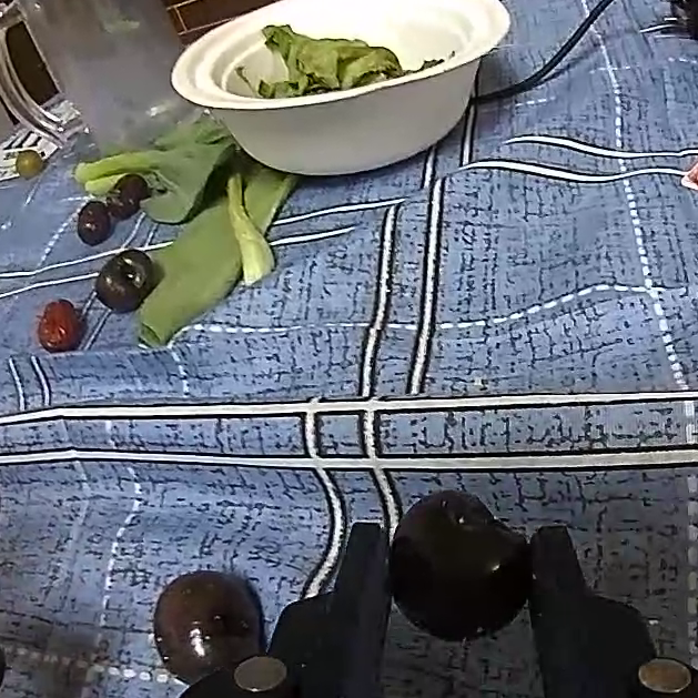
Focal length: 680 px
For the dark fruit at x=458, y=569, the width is 0.027 m.
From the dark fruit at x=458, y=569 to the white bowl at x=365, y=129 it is 0.191 m.
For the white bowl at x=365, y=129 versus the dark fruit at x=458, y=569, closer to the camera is the dark fruit.
